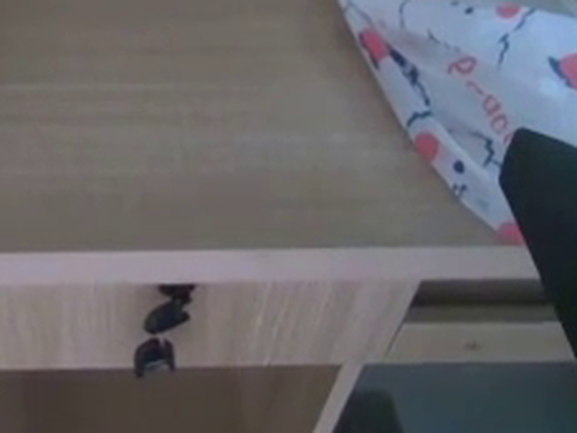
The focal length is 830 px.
[INFO] the spot at (418, 56) camera depth: 0.501 m
[INFO] the bench near (125, 84) camera distance: 0.512 m
[INFO] line length the spot at (186, 94) to the bench near (125, 84): 0.039 m
[INFO] estimated depth of the spot at (332, 29): 0.577 m
